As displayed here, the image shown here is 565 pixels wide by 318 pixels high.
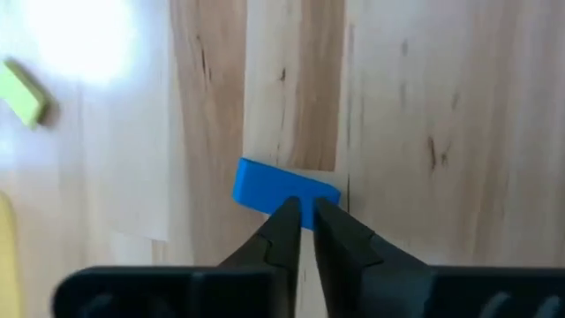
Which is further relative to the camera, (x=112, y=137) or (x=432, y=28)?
(x=112, y=137)

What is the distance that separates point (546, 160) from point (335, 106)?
0.242 feet

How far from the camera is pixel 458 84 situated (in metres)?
0.10

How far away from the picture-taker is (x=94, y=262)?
17.3 cm

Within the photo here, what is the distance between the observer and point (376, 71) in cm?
11.0

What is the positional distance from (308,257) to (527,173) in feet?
0.28

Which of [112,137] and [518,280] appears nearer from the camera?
[518,280]

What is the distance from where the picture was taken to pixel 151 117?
149 mm

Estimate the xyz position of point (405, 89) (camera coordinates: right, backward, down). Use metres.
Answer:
(0.046, -0.107, -0.027)

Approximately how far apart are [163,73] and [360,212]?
116 millimetres

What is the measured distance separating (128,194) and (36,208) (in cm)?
8.3

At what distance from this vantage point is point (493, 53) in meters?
0.10

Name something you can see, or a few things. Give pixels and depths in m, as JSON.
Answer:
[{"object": "short blue crayon", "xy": [284, 189], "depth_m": 0.121}]

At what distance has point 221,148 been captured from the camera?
136 mm

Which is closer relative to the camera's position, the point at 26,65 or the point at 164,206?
the point at 164,206

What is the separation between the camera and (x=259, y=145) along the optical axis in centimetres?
12.9

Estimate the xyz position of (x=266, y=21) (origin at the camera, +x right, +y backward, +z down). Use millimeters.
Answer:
(-8, -123, -60)

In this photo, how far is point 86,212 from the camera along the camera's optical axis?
172mm
